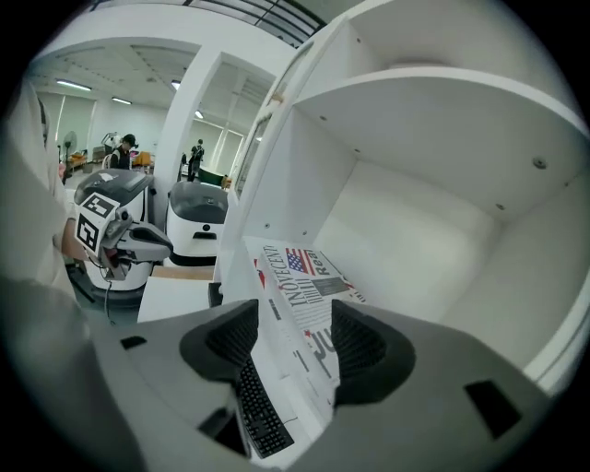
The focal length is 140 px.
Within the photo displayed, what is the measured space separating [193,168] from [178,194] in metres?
3.598

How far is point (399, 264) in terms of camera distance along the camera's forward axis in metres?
0.247

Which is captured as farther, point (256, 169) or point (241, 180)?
point (241, 180)

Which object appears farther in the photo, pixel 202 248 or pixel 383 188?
pixel 202 248

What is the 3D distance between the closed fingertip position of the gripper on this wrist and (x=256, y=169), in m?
0.251

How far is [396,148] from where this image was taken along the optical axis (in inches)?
7.32

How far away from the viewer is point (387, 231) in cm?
27.8

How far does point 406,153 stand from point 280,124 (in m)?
0.234

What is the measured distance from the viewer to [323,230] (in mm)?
435

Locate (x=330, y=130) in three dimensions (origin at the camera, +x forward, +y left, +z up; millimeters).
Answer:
(260, -79, 229)

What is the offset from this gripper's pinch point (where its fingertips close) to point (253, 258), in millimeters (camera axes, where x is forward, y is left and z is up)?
(165, 77, 4)

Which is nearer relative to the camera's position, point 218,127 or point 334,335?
point 334,335

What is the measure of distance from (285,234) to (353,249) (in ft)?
0.614

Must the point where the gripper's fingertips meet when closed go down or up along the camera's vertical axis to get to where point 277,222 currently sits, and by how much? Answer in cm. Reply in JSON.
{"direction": "up", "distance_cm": 8.2}

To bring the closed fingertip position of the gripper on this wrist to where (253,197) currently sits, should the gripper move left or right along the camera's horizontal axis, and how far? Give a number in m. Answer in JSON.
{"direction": "left", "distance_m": 0.082}

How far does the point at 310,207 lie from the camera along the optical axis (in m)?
0.374

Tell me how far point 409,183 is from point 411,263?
16.9cm

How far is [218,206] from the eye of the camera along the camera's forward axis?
87.4 cm

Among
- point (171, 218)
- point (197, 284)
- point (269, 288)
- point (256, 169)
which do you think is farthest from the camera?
point (171, 218)

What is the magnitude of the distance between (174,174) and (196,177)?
3284mm

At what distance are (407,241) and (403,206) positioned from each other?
0.243ft

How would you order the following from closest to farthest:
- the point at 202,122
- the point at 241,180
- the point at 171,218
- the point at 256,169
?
the point at 256,169
the point at 241,180
the point at 171,218
the point at 202,122

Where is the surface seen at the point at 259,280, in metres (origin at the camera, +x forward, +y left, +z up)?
(0.231, 0.061, -0.081)

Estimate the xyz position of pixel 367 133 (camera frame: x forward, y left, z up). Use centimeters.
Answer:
(19.6, -12.7, 17.7)

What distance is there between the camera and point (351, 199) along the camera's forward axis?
14.28 inches

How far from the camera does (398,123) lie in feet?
0.409

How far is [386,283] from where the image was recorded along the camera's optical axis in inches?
10.30
